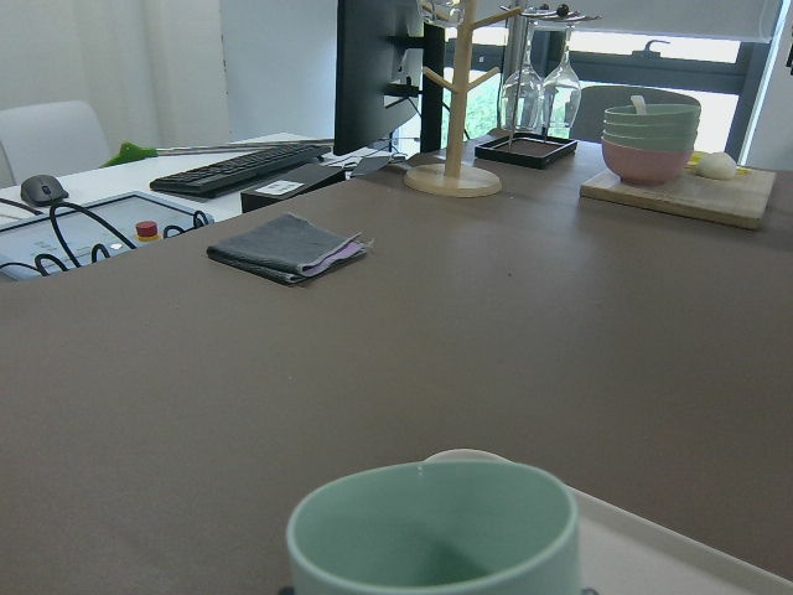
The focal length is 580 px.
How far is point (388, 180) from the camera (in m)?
0.885
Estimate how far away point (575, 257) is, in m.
0.635
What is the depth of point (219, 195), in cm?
110.1
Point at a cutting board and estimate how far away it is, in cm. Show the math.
Location: (736, 201)
Edge pixels: (587, 181), (767, 201)
Size in pixels = sqrt((767 - 587)^2 + (201 - 181)^2) = 181 px
Actual size ≈ 24.9 cm
Depth = focal length * actual size / size in pixels = 580 * 24.9 / 181 = 79.8 cm
